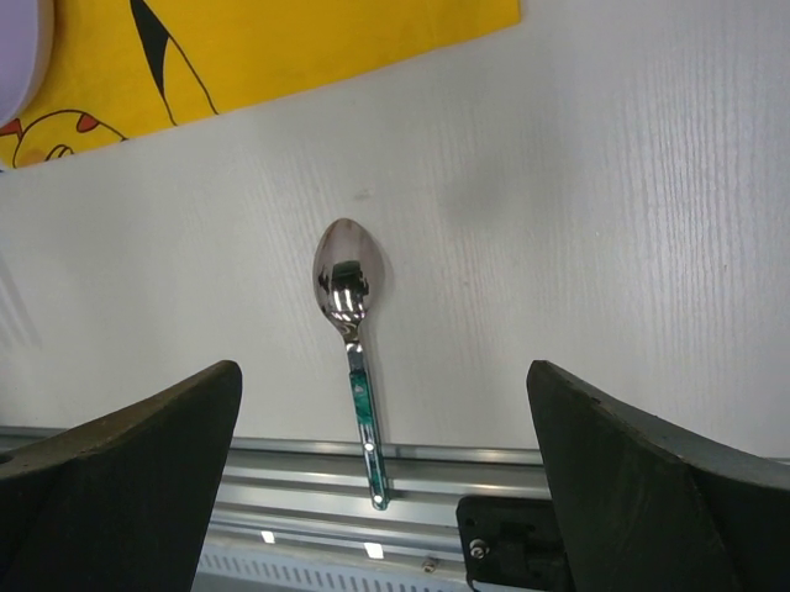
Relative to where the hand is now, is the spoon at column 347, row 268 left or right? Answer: Left.
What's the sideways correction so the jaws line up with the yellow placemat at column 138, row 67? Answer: Left by 15.4 centimetres.
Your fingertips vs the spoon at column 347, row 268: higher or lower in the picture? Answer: Lower.
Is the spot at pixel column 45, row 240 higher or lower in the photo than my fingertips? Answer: Higher.
